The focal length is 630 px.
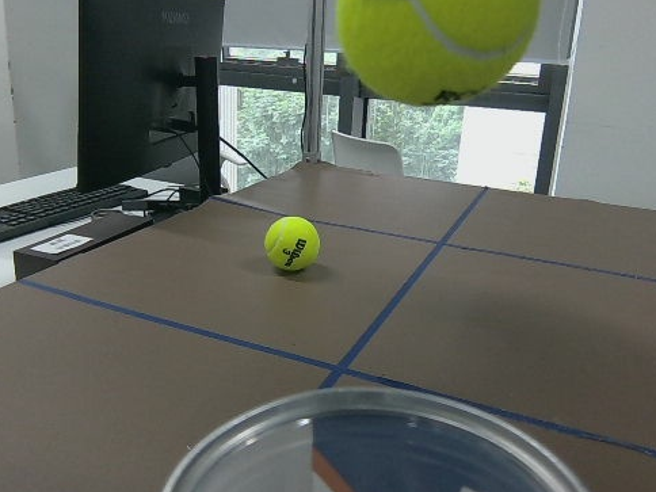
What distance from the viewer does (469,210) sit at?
108.7cm

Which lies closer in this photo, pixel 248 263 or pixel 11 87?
pixel 248 263

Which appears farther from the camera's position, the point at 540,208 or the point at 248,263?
the point at 540,208

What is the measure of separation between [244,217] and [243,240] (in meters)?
0.108

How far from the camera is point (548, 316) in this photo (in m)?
0.705

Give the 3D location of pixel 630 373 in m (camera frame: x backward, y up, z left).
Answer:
(-0.596, -0.119, -0.283)

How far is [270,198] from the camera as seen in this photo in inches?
42.93

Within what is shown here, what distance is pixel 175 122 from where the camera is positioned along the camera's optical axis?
117.2 cm

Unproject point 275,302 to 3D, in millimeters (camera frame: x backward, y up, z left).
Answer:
(-697, -63, 58)

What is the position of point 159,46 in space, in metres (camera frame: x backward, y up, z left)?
(-1.072, 0.344, 0.291)

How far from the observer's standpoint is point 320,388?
0.542 m

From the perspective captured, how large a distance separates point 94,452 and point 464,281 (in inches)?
19.29

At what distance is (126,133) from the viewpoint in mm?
1016

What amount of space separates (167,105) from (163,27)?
13.5cm

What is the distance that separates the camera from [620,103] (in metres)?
2.184

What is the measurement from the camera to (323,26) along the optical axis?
4.248 feet

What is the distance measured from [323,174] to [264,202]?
24.9 centimetres

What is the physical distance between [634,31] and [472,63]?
2.249m

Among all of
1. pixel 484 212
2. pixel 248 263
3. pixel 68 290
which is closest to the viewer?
pixel 68 290

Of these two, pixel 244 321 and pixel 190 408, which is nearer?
pixel 190 408

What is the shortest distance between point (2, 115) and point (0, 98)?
0.059 metres

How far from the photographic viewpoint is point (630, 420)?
0.524 m

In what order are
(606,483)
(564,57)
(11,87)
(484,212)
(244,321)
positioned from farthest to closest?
(564,57), (11,87), (484,212), (244,321), (606,483)
